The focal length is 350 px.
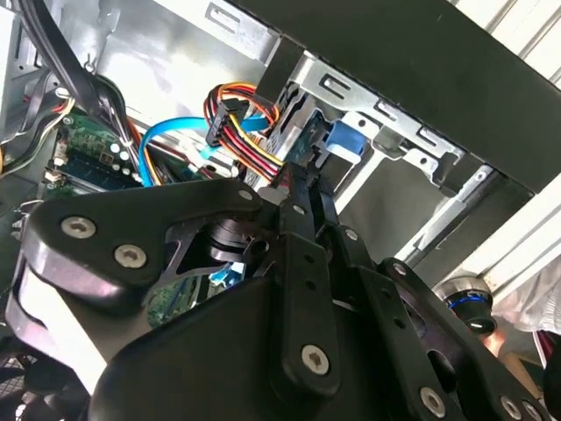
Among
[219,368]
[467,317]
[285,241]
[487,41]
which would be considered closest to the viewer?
[219,368]

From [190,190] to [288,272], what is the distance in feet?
0.123

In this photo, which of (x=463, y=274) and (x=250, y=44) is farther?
(x=463, y=274)

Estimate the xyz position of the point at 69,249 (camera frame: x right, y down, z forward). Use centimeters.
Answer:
(-3.9, 0.8, 6.4)

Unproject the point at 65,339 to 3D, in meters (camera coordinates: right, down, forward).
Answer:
(-0.040, 0.025, 0.065)

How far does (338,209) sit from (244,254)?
0.271 feet

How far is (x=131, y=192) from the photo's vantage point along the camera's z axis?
0.282ft

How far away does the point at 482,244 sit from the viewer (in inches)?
6.58

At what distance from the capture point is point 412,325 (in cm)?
8.5

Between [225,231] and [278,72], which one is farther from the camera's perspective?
[278,72]

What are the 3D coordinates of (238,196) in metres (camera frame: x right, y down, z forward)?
(-0.012, -0.004, 0.108)

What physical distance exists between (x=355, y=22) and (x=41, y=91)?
7.72 inches

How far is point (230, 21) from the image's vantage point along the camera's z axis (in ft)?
0.390

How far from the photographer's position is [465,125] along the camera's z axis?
0.444 ft

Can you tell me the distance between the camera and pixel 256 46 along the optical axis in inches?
4.88

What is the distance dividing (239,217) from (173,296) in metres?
0.335

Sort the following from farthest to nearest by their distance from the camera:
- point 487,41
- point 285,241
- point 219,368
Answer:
point 487,41 > point 285,241 > point 219,368

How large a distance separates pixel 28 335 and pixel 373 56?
128 mm

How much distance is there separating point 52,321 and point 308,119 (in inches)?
5.07

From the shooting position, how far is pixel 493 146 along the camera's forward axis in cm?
14.1

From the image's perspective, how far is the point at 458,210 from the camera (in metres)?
0.163

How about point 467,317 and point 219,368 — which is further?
point 467,317

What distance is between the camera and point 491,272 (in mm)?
420
